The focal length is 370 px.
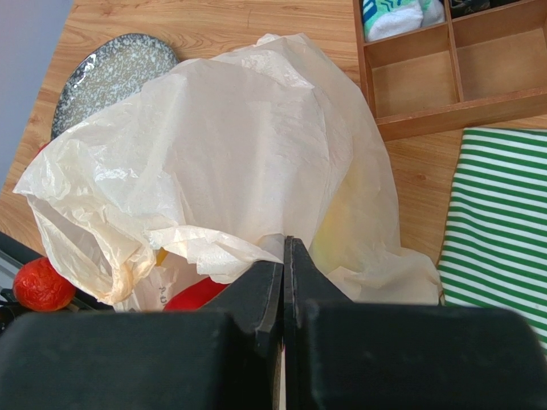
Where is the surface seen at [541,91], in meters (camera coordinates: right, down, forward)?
(0.225, -0.095, 0.299)

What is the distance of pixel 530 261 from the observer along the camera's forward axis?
12.31 inches

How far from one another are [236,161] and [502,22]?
0.330 metres

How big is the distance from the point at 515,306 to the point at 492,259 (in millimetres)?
42

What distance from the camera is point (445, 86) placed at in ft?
1.225

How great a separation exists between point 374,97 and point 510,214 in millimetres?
183

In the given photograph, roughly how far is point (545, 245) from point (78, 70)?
684 mm

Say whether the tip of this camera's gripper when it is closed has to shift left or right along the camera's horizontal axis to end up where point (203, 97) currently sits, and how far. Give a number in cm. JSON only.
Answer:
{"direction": "left", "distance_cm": 3.6}

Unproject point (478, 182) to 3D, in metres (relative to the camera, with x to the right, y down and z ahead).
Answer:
(0.195, -0.021, 0.342)

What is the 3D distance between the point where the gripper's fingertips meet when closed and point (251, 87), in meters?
0.082

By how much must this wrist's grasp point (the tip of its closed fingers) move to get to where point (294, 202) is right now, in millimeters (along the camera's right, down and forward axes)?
(5, -18, 4)

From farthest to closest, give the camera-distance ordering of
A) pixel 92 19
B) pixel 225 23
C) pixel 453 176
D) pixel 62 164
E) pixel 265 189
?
pixel 92 19, pixel 225 23, pixel 453 176, pixel 62 164, pixel 265 189

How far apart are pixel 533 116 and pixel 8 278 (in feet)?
2.527

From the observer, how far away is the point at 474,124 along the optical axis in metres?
0.354

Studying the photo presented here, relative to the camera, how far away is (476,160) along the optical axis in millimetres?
345

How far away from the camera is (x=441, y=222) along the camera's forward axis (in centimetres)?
35.5

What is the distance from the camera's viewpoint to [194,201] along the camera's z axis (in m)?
0.149

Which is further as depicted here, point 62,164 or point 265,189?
point 62,164

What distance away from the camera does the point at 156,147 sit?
0.527ft

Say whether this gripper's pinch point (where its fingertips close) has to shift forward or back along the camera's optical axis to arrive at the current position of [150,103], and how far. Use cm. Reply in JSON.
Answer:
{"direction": "forward", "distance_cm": 2.7}

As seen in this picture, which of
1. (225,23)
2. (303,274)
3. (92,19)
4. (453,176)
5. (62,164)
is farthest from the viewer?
(92,19)

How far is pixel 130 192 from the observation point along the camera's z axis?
157 mm

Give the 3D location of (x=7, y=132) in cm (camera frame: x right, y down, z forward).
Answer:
(-49.5, -13.5, 69.1)

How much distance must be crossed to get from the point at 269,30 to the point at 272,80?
347 mm

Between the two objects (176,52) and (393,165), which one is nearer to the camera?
(393,165)

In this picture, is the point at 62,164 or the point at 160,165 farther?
the point at 62,164

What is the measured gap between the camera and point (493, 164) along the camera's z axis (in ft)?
1.110
